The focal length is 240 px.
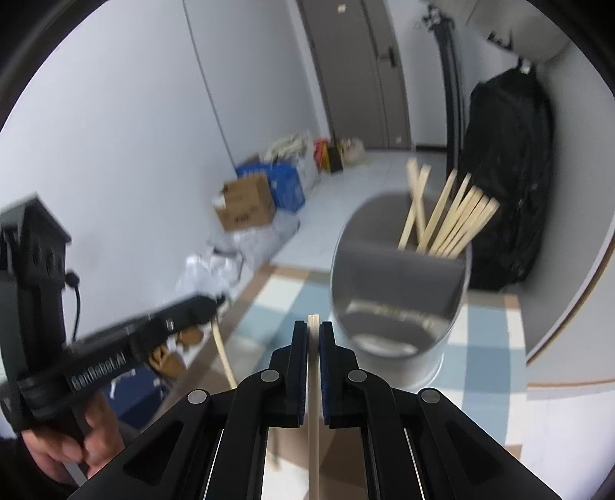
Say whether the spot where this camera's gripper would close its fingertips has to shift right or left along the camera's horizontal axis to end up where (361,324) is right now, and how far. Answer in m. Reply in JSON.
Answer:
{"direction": "right", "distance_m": 0.039}

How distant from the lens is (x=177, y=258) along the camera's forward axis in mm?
973

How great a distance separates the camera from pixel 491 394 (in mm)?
186

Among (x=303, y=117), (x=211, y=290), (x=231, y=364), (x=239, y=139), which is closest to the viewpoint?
(x=231, y=364)

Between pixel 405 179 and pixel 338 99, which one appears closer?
pixel 405 179

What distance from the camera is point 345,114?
202.0cm

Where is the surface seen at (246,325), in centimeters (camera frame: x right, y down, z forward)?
(-10.4, 8.9, 34.7)

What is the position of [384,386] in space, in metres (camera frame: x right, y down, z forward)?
(0.024, 0.040, 0.070)

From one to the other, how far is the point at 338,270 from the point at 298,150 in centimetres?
131.5

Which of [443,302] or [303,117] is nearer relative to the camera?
[443,302]

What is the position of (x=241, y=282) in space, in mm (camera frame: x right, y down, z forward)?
(-332, 72, 1051)

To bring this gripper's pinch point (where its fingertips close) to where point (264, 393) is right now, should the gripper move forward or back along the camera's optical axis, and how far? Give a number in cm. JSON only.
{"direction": "back", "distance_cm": 5.9}

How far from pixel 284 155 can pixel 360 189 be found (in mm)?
556

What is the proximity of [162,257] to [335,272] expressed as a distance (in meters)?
0.971

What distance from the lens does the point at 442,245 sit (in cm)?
16.9

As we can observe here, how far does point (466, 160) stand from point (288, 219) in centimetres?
96.4

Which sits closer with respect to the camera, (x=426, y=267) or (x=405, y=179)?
(x=426, y=267)

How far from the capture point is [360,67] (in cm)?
159.5

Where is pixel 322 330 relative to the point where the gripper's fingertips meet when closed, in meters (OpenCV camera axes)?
(0.003, -0.005, -0.016)

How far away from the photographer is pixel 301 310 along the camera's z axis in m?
0.349

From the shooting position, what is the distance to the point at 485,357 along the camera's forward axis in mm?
223

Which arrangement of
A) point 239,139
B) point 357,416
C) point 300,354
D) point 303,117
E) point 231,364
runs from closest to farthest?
point 357,416 < point 300,354 < point 231,364 < point 239,139 < point 303,117

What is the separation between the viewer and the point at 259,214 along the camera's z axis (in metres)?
1.093

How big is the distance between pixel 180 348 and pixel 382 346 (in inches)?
34.90

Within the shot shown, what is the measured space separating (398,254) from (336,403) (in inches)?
5.70

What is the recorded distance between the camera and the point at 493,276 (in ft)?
1.170

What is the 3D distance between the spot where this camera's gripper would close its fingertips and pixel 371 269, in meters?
0.099
